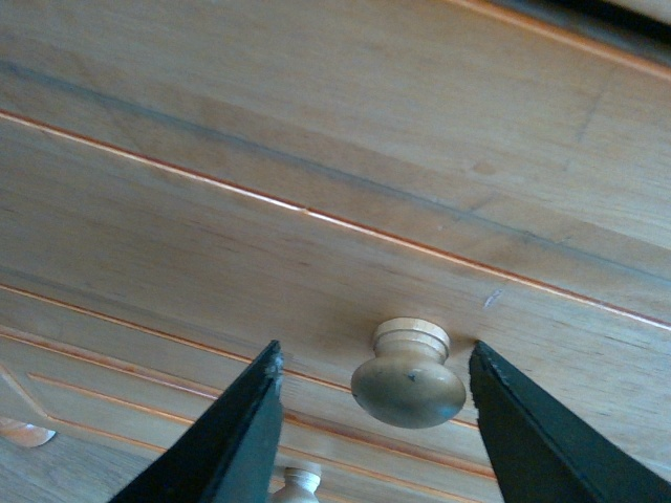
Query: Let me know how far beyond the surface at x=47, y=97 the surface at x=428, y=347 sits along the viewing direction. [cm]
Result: 2.1
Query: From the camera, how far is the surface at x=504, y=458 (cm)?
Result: 8.8
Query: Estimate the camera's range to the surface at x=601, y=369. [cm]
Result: 9.4
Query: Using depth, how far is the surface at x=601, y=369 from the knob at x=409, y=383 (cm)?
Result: 4.6
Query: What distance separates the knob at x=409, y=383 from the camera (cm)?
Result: 8.5
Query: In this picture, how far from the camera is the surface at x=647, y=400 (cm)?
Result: 10.0
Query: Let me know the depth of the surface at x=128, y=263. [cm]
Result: 10.1
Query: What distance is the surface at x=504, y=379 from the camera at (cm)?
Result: 8.4
